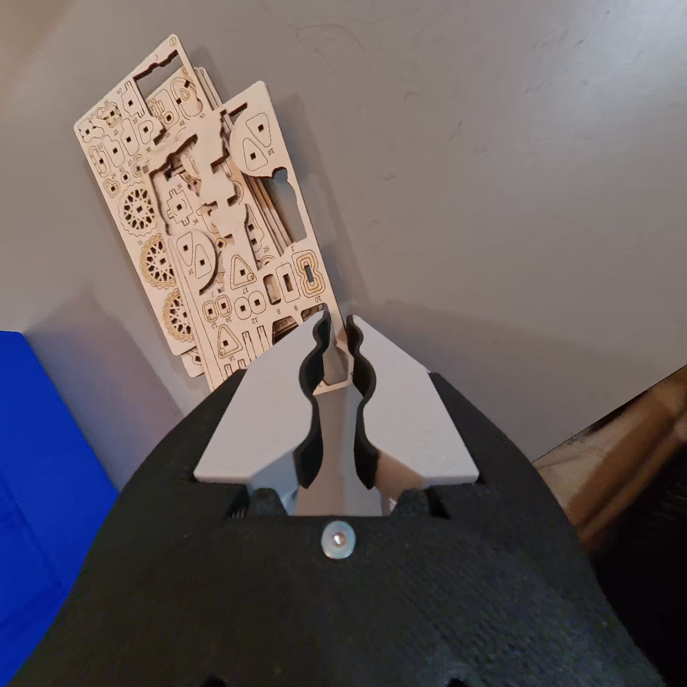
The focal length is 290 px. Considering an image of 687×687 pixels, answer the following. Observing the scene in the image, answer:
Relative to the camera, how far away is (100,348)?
20.9 centimetres

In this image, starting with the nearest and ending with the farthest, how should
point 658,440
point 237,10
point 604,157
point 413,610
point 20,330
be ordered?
point 413,610 → point 604,157 → point 237,10 → point 658,440 → point 20,330

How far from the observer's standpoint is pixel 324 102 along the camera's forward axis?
16.1 cm

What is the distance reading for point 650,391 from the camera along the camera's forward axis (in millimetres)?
200

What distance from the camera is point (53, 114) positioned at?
0.676ft

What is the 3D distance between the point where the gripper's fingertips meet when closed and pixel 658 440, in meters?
0.229

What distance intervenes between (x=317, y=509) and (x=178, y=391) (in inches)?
4.70

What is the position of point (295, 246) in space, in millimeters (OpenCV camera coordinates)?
(-26, -51, 152)

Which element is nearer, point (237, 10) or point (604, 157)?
point (604, 157)

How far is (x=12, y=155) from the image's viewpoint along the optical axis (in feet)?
0.713

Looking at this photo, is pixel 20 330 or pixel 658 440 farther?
pixel 20 330

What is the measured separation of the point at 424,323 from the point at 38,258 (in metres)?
0.286

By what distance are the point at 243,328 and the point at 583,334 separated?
0.174 meters

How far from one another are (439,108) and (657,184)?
10.4 centimetres

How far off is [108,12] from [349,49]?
17.2cm

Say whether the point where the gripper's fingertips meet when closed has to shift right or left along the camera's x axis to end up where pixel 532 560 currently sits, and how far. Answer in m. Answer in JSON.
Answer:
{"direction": "right", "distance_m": 0.034}

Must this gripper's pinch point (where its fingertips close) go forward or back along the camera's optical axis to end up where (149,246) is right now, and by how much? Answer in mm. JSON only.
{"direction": "forward", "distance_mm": 26}

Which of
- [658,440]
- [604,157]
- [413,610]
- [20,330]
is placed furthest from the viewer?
[20,330]

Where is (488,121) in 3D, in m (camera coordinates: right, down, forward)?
(0.072, -0.109, 0.142)

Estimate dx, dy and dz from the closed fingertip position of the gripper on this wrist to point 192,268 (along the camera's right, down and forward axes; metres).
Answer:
(-0.089, -0.030, 0.018)

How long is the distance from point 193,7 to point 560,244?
253mm

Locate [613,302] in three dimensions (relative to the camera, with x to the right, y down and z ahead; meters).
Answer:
(0.126, -0.019, 0.134)

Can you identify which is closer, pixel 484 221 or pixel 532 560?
pixel 532 560

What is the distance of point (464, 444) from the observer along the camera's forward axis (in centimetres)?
7.1

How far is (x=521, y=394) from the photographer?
0.146 metres

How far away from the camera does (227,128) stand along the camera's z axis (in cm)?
16.0

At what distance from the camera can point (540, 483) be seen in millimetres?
63
